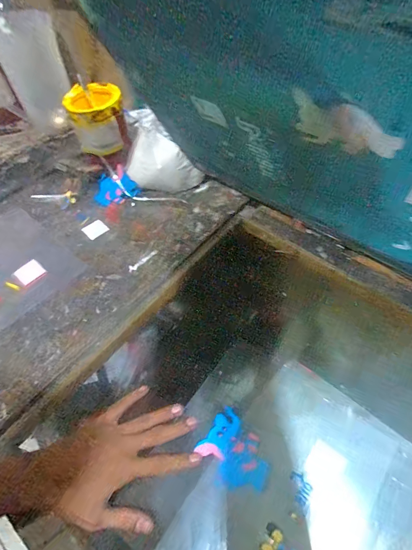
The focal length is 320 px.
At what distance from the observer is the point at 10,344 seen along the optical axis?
1.593 ft

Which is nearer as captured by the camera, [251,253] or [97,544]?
[97,544]

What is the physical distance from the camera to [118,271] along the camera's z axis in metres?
0.56

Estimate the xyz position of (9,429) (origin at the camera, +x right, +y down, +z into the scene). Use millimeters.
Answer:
(-257, 202, 426)

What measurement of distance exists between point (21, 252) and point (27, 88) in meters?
0.45

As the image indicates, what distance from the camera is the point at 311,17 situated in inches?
17.47

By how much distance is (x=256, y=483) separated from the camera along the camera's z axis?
0.38 meters

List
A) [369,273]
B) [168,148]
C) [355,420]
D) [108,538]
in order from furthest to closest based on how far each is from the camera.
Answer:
[168,148] > [369,273] > [355,420] > [108,538]

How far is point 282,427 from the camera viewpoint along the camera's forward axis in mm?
415

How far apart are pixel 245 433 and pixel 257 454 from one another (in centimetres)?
2.7

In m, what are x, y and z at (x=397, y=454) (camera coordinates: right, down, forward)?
(0.229, 0.214, 0.387)

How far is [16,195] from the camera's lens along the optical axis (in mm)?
676

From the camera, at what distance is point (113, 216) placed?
64.0 centimetres

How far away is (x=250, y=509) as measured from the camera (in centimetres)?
36.4

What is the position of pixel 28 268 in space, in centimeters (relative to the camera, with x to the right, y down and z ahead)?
(-30.6, -1.2, 56.1)

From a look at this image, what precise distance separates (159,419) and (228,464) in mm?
100

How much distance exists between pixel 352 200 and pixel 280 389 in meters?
0.34

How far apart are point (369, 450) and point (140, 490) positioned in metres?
0.28

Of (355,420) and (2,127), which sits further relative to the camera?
(2,127)

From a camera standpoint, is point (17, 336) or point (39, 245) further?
point (39, 245)

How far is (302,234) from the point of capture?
0.60 metres

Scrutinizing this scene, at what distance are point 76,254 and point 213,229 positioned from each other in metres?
0.25

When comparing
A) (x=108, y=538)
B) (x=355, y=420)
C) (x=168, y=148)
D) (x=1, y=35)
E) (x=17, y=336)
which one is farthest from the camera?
(x=1, y=35)
